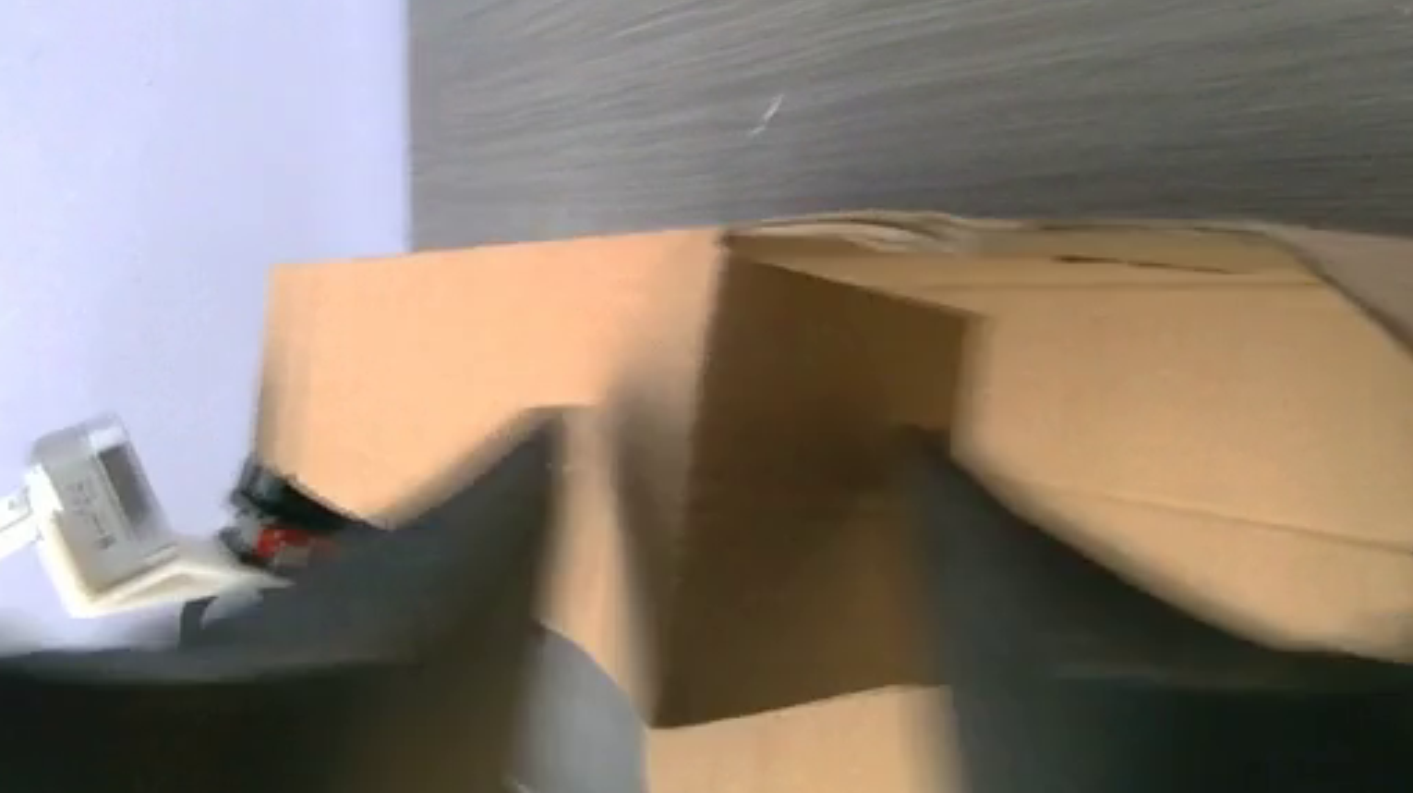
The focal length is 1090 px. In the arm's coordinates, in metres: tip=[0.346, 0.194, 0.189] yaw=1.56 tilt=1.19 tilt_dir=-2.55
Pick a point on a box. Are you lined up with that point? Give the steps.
Box: pixel (1253, 411)
Where the gripper would land if it went straight down: (1329, 389)
Error right in the picture ~ -0.019 m
Error up in the picture ~ -0.006 m
Picture right, in the arm's axes = (cos(yaw), sin(yaw)) = (cos(1.56), sin(1.56)) = (0.011, 1.000)
Picture up, in the arm's axes = (-sin(yaw), cos(yaw)) = (-1.000, 0.011)
Move = error right * picture right + error up * picture up = -0.019 * (0.011, 1.000) + (-0.006) * (-1.000, 0.011) = (0.006, -0.019) m
New position = tip + move = (0.346, 0.194) + (0.006, -0.019) = (0.352, 0.175) m
Length of the move = sqrt(0.006**2 + (-0.019)**2) = 0.01992 m
Lined up (within 0.02 m)? 0.01992 < 0.02, so yes
